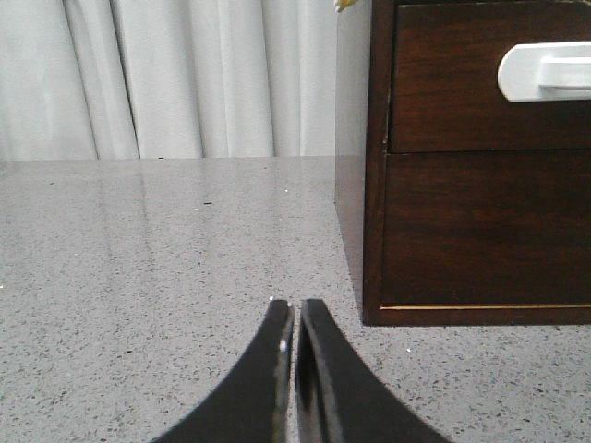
From the camera's point of view, is the spot at (506, 88) more than 50 cm away? Write 1 for yes and 0 for no. Answer: 0
Work out how far the spot at (308, 210) is from the camera's viewpoint. A rough figure will do. Reply in plain English. Answer: Relative to the camera, the spot at (308, 210) sits at a depth of 53 cm.
How far apart are the spot at (533, 208) and the spot at (506, 88) in real space, point to point? A rough figure will do. Reply in plain English. Answer: The distance of the spot at (533, 208) from the spot at (506, 88) is about 7 cm.
Can you tell how far the spot at (549, 41) is from the camera? A rough figure will do. Reply in plain English. Answer: From the lens, the spot at (549, 41) is about 24 cm away.
